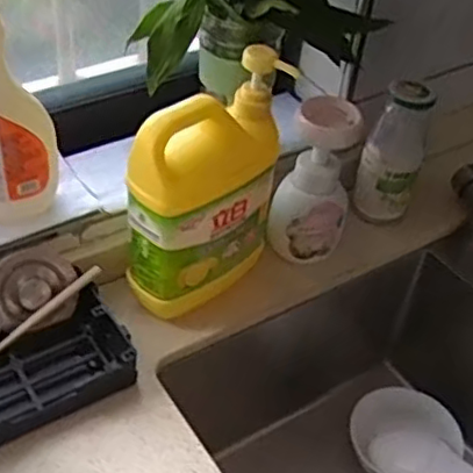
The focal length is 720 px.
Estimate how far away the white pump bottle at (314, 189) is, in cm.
73.6
